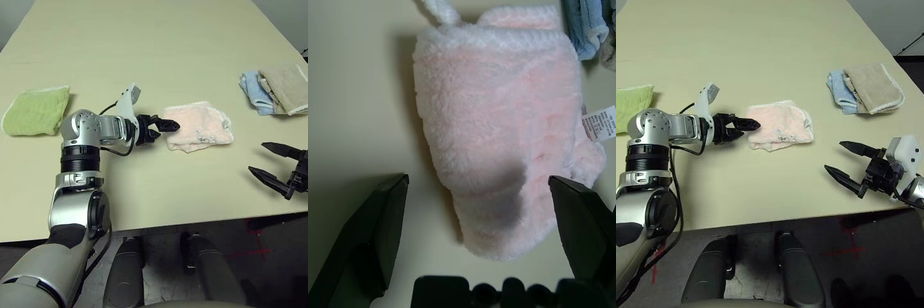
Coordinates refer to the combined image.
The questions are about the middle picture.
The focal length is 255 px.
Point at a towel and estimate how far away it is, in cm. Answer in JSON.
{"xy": [499, 128], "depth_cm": 13.1}
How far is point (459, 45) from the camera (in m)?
0.114
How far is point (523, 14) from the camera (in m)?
0.169
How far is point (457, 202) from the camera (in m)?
0.140
